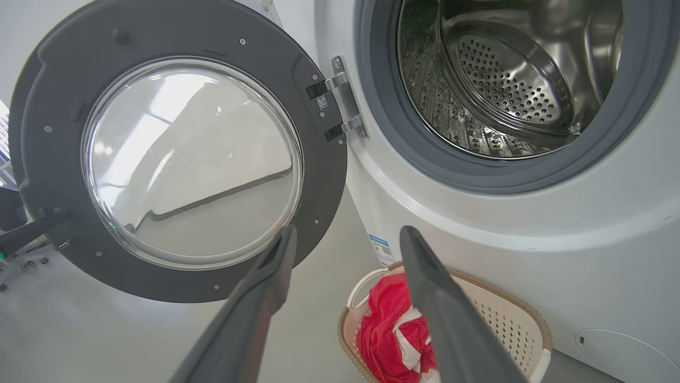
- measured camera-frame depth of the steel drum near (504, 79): 51 centimetres
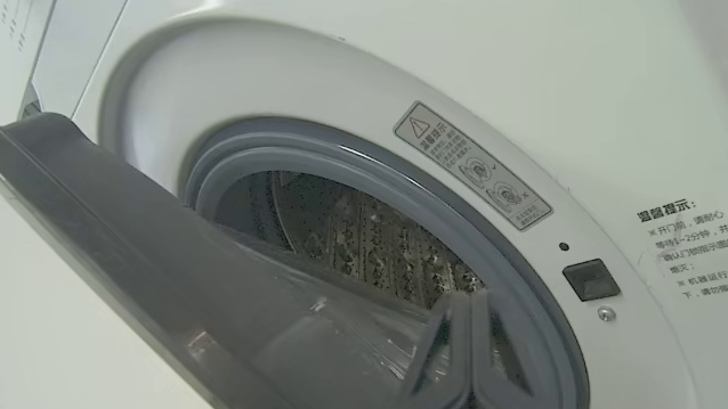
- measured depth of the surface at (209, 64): 28 centimetres
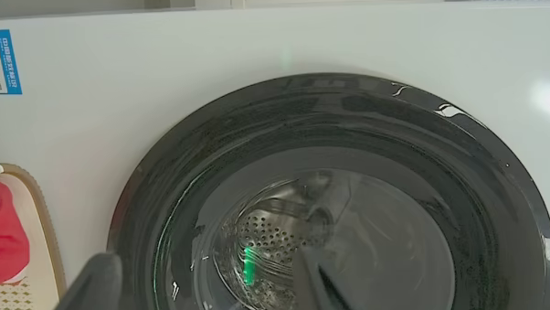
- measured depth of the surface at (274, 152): 44 centimetres
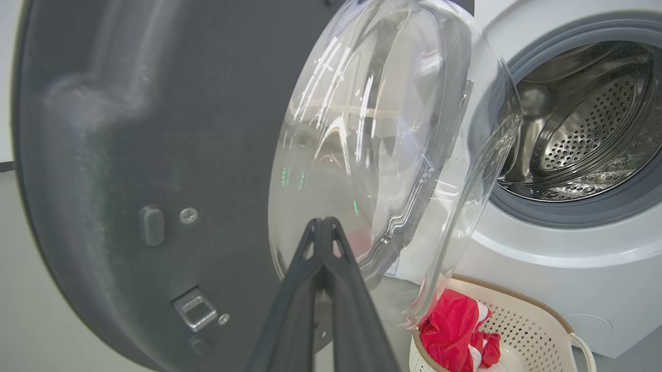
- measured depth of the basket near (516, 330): 51 centimetres
